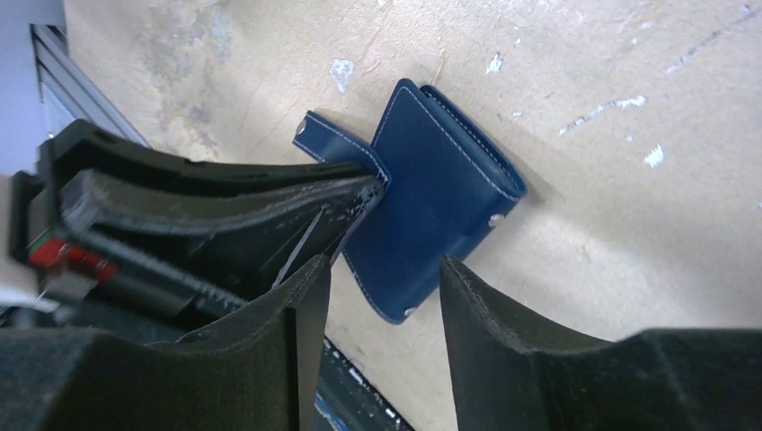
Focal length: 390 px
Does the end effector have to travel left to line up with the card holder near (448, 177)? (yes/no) No
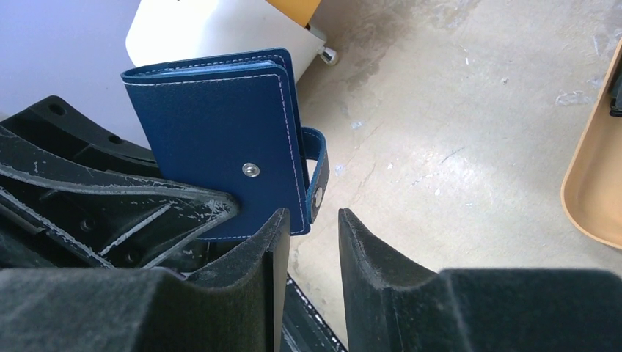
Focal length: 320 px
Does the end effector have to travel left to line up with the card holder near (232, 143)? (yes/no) Yes
